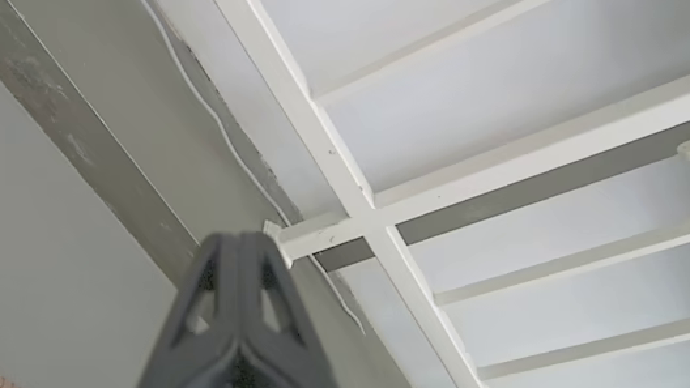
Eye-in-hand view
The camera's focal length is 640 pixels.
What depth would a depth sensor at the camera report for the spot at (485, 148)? ~117.8 centimeters
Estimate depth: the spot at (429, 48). ~80.8 centimeters
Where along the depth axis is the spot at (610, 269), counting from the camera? ~124.1 centimeters
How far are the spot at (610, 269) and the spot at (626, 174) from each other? ~20.0 centimeters
